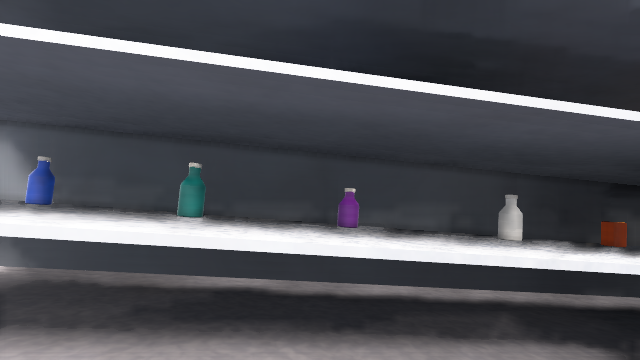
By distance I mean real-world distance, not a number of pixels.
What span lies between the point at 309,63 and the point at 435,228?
1.127 meters

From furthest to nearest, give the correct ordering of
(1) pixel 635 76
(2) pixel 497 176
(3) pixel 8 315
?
(2) pixel 497 176, (1) pixel 635 76, (3) pixel 8 315

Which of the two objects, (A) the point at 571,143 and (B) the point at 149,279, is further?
(B) the point at 149,279

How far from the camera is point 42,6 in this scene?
144.8 centimetres

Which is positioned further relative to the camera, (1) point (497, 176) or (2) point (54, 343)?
(1) point (497, 176)

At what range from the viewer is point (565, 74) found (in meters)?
1.695

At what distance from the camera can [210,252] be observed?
1.827 meters

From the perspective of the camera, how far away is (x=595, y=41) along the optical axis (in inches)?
54.18

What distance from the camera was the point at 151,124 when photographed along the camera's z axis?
1534mm

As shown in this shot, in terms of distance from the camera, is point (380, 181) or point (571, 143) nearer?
point (571, 143)

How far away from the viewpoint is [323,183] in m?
1.939

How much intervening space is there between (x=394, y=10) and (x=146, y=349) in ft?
4.410

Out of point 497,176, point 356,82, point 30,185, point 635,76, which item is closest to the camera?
point 356,82

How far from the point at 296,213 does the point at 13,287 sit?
1.266 metres

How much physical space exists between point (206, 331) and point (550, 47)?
1687mm

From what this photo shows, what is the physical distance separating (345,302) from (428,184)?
31.73 inches

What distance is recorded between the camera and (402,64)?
5.675ft

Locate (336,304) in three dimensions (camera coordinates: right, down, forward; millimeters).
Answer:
(77, 577, 1671)

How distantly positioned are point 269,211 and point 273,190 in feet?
0.367

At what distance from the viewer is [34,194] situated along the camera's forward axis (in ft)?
4.830

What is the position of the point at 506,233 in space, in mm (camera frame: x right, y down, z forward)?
(848, 243, 1638)

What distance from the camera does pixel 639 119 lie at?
3.129 ft

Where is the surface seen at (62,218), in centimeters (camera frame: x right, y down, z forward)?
(-66.0, 9.9, 92.3)
